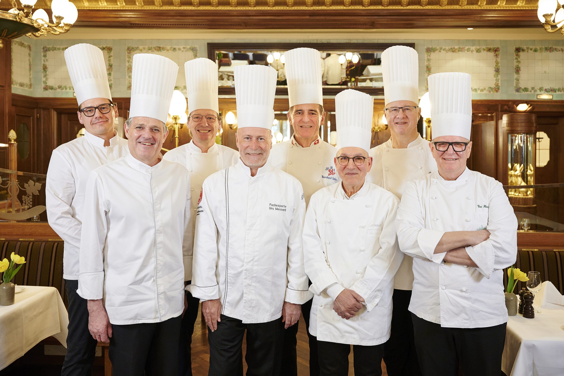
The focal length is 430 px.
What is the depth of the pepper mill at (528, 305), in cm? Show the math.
Edges: (528, 292), (529, 318)
True size ~ 14.0 cm
Apparent size = sqrt((529 - 528)**2 + (318 - 292)**2) = 26 px
Distance = focal length * true size / apparent size = 430 * 14.0 / 26 = 231.5 cm
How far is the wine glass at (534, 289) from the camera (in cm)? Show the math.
Edges: (534, 271), (534, 313)
True size ~ 24.3 cm
Apparent size = 313 - 271 = 42 px
Distance = focal length * true size / apparent size = 430 * 24.3 / 42 = 248.8 cm
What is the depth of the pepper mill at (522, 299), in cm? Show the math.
Edges: (526, 288), (518, 313)
True size ~ 14.3 cm
Apparent size = sqrt((526 - 518)**2 + (313 - 288)**2) = 26 px
Distance = focal length * true size / apparent size = 430 * 14.3 / 26 = 236.5 cm
